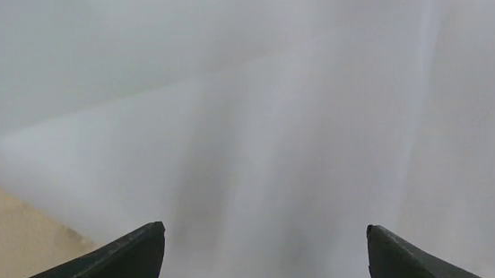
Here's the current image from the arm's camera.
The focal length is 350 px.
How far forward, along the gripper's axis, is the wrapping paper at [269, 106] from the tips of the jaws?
8.5cm
